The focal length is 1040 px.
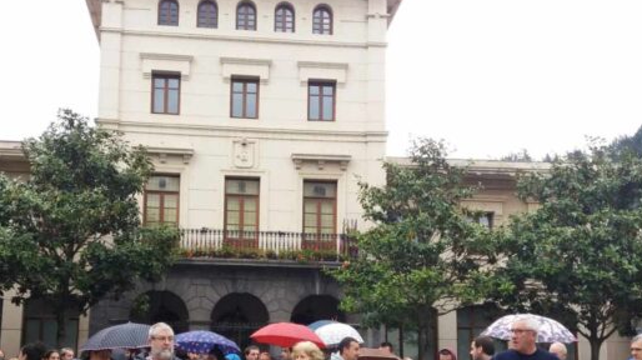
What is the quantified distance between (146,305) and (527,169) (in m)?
12.7

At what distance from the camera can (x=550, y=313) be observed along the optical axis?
1114 inches

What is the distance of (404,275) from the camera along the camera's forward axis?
86.5 ft

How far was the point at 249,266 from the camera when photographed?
99.6 ft

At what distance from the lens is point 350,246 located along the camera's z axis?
3026cm

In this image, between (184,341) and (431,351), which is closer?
(184,341)

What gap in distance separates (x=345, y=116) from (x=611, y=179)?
27.0 feet

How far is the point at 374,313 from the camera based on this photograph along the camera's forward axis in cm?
2665

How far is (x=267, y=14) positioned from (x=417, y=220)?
358 inches

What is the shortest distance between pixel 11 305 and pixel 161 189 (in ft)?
18.6

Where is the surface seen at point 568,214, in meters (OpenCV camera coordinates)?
(6.75, 0.93, 28.29)

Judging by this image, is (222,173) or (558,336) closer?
(558,336)

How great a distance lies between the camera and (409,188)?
27.8m

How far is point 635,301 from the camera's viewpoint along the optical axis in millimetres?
27391

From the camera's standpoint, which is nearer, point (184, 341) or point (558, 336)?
point (558, 336)

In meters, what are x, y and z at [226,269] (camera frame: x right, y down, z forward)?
(-2.77, 2.62, 30.38)

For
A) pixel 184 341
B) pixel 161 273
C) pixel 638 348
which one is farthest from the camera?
pixel 161 273

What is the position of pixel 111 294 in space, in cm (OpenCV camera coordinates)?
(-593, 324, 2930)

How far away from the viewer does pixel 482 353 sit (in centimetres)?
1294

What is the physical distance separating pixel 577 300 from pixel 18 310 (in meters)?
16.3

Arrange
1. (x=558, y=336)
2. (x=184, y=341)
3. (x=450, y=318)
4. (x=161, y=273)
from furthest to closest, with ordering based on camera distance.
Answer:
(x=450, y=318) → (x=161, y=273) → (x=184, y=341) → (x=558, y=336)

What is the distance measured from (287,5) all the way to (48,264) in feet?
38.1

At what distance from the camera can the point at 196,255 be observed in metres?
30.1
